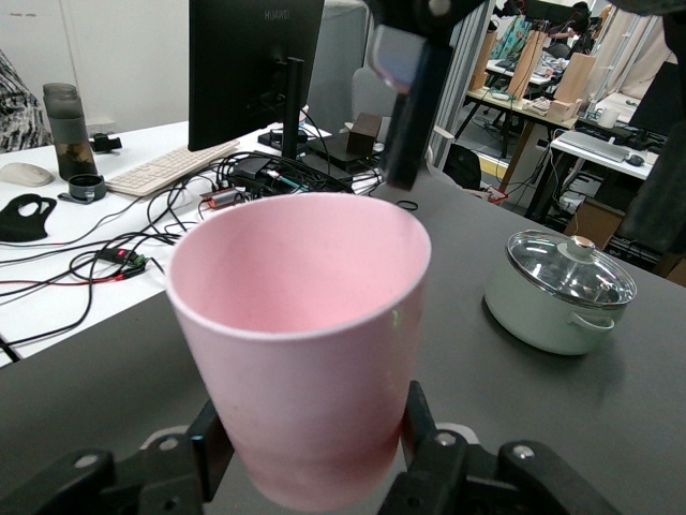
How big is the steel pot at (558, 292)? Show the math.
Physical span ~ 21.3 cm
Edges: (531, 343), (587, 239)
Span in the image = sqrt((587 - 531)**2 + (343 - 239)**2) = 118 px
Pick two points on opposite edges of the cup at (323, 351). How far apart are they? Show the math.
Physical span ~ 5.9 cm
Edges: (185, 333), (413, 364)
Span in the image = sqrt((413 - 185)**2 + (364 - 333)**2) = 230 px
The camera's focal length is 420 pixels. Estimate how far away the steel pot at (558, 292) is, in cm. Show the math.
Depth = focal length * physical span / span in the image = 420 * 21.3 / 118 = 75.8 cm
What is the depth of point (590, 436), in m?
0.642
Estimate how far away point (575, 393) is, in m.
0.708
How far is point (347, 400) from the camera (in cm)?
9.9
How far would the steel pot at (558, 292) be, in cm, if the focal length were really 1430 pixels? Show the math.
Depth = focal length * physical span / span in the image = 1430 * 21.3 / 118 = 258.1 cm
